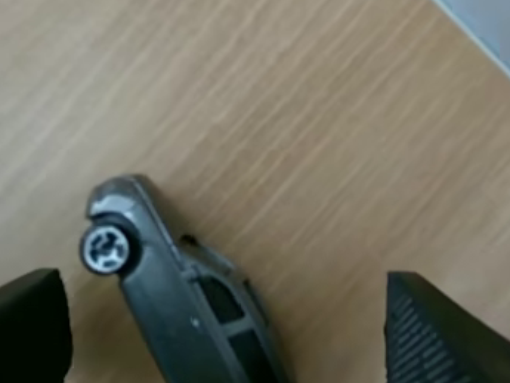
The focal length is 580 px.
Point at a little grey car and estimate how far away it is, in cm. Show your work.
Pixel: (192, 346)
Edge pixels: (151, 354), (259, 302)
Apparent span = √((259 - 151)² + (354 - 302)²) = 120 px
Physical span ≈ 2.3 cm
Depth = focal length · physical span / apparent span = 580 · 2.3 / 120 = 11.1 cm
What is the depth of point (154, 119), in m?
0.13
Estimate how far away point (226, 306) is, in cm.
11.5
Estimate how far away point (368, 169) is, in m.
0.13
